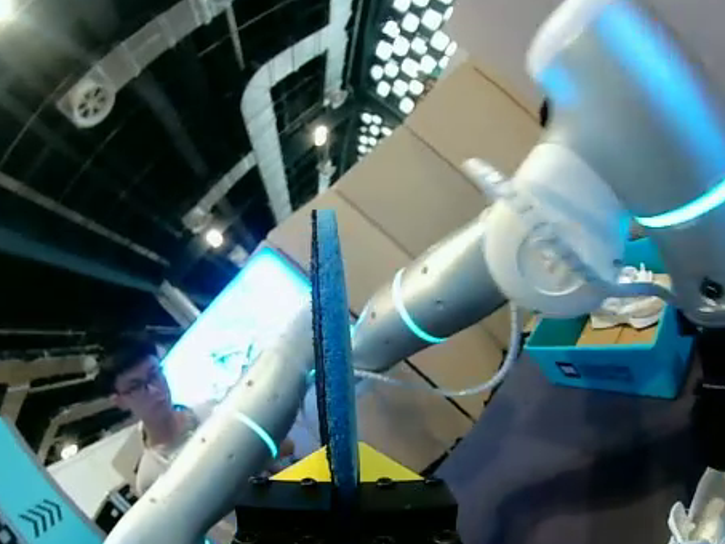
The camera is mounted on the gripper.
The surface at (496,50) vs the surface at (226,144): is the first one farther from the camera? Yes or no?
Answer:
no
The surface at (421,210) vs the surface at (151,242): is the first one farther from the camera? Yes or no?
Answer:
no
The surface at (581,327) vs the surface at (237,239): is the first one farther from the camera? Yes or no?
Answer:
no
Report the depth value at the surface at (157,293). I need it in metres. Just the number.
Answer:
5.46
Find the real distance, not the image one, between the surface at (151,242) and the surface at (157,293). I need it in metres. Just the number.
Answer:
1.00
